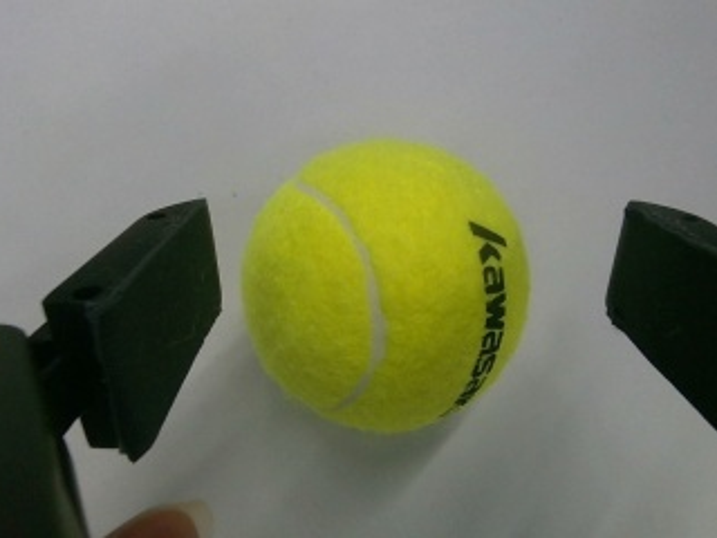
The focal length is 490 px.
(1) Depth to the surface at column 386, row 209, please.
A. 13.8 centimeters B. 8.9 centimeters C. 5.7 centimeters
Solution: B.
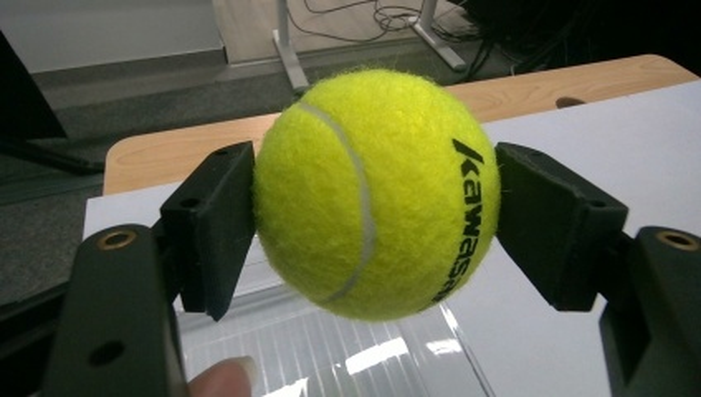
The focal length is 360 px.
(2) Depth to the surface at column 359, row 60, please.
A. 112.8 centimeters B. 178.0 centimeters
Solution: B.
